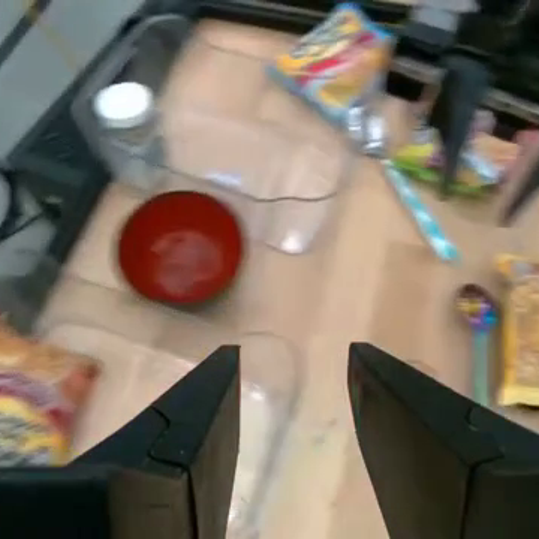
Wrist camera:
### Measuring x from the photo's centre, increasing to the right, is the white-capped jar at pixel x=126, y=113's horizontal error positive or negative?
[1] negative
[2] positive
1

### Which has less clearance from the photo's top edge, the teal-and-white striped handle at pixel x=428, y=226 or the white-capped jar at pixel x=126, y=113?
[1] the teal-and-white striped handle
[2] the white-capped jar
2

### In a mirror-image copy of this picture, where would the teal-and-white striped handle at pixel x=428, y=226 be relative to the white-capped jar at pixel x=126, y=113: right or left?
[1] left
[2] right
1

### If x were measured rightward from the left edge, which of the teal-and-white striped handle at pixel x=428, y=226 and the image centre would have the higher x, the centre or the object?
[1] the centre
[2] the object
2

